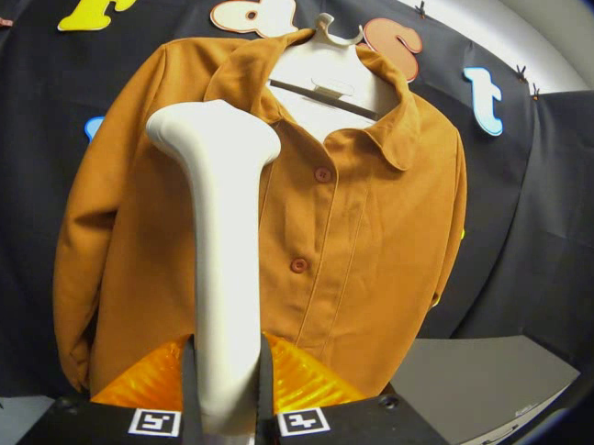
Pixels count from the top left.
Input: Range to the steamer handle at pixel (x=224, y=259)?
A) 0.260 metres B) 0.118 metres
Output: B
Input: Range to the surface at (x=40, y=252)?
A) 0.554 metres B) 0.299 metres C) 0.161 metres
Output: A
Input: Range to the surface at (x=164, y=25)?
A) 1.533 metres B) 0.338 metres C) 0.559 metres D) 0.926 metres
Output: C
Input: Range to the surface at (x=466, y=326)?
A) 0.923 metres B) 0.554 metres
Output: A
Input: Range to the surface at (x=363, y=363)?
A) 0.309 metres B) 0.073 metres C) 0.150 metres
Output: A
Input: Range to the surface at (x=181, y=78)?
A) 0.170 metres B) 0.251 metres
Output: B
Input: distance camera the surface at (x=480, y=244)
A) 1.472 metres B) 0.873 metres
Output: B
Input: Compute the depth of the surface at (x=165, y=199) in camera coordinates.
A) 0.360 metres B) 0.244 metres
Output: B
